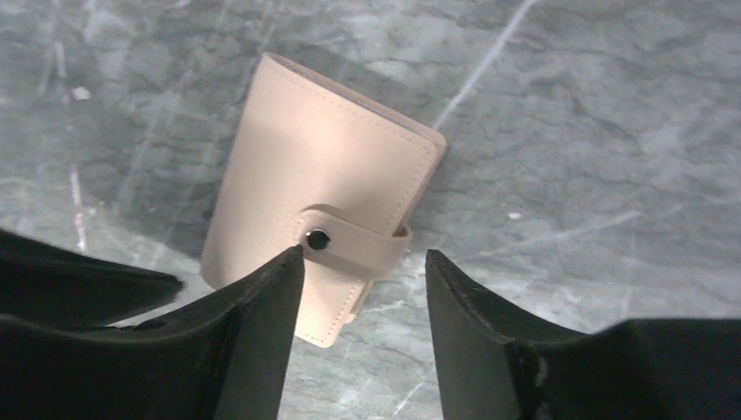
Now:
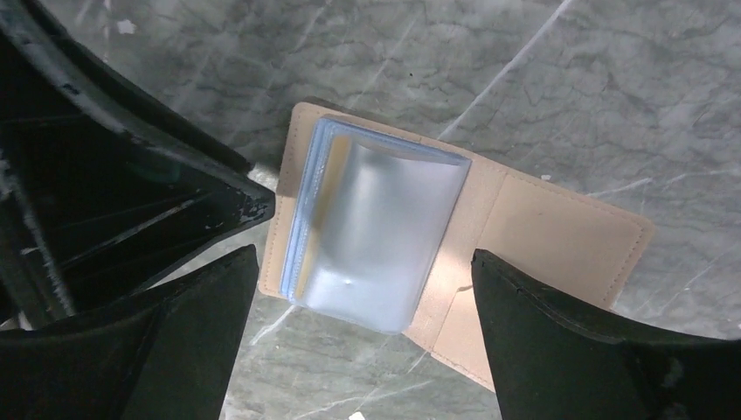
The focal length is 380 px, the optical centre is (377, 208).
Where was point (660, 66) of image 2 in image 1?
[635, 86]
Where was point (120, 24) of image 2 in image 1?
[76, 91]
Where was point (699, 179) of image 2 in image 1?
[701, 210]
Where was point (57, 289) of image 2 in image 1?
moved
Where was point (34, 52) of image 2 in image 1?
moved
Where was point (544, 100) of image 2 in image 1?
[502, 133]
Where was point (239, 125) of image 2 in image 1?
[195, 178]
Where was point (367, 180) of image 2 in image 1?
moved
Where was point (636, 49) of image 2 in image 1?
[604, 68]
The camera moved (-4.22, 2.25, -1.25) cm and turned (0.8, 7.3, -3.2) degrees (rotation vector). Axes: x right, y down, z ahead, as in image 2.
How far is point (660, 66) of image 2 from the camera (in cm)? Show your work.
Match in image 1: (635, 86)
Lens distortion: small
With the camera's turn undone = (635, 86) rotated by (-0.8, -7.3, 3.2) degrees = (574, 113)
Disparity in x = 574 − 660 = -86 px
Pixels from centre = 574 − 377 = 197 px
Depth = (focal length × move right − pixels from centre × move ahead) / disparity = (380 × (-4.22) − 197 × (-1.25)) / (-86) = (-1603.6 − (-246.25)) / (-86) = -1357.35 / (-86) = 15.8 cm
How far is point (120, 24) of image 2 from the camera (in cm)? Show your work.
Match in image 1: (76, 91)
Lens distortion: small
With the camera's turn undone = (76, 91) rotated by (-0.8, -7.3, 3.2) degrees = (-2, 63)
Disparity in x = -2 − 120 = -122 px
Pixels from centre = -2 − 377 = -379 px
Depth = (focal length × move right − pixels from centre × move ahead) / disparity = (380 × (-4.22) − (-379) × (-1.25)) / (-122) = (-1603.6 − 473.75) / (-122) = -2077.35 / (-122) = 17.0 cm
